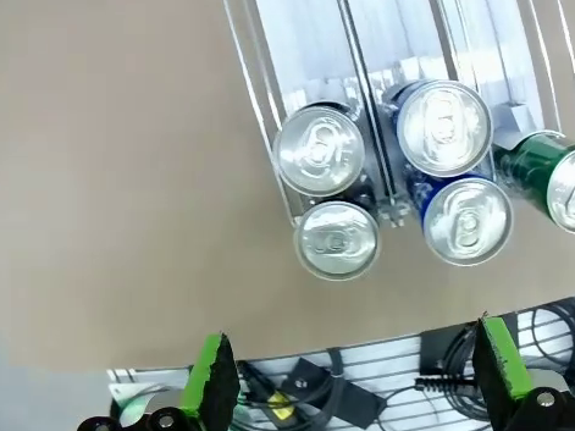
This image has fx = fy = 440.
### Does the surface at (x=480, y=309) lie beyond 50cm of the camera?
no

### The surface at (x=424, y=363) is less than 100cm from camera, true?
yes

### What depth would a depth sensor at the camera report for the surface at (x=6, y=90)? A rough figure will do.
Roughly 41cm from the viewpoint.

